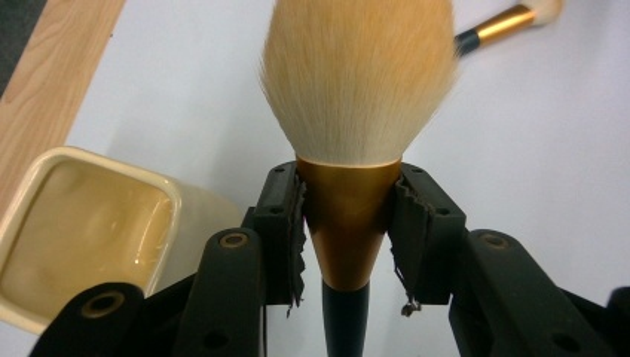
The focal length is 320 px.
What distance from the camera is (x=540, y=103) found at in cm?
25.7

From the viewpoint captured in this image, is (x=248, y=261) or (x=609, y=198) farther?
(x=609, y=198)

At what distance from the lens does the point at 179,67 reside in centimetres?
27.9

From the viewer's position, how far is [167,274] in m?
0.14

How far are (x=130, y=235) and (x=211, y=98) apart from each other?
4.93 inches

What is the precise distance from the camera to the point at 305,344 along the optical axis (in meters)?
0.23

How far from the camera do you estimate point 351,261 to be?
96mm

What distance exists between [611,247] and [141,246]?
0.35 m

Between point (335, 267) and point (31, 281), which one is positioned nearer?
point (335, 267)

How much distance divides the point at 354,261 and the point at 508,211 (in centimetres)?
20.1

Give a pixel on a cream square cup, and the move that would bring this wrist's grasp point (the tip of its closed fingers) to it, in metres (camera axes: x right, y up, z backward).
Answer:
(80, 229), offset (-0.150, -0.023, -0.078)

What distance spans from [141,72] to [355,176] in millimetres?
272

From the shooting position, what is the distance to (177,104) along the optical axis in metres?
0.27

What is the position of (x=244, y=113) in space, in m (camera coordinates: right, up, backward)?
(-0.059, 0.054, -0.269)

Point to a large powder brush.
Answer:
(357, 82)

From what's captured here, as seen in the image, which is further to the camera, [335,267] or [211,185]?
[211,185]

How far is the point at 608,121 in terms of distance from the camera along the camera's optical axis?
0.25m

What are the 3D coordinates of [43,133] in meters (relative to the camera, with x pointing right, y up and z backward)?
(-0.247, 0.042, -0.291)

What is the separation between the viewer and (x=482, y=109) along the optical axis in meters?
0.26
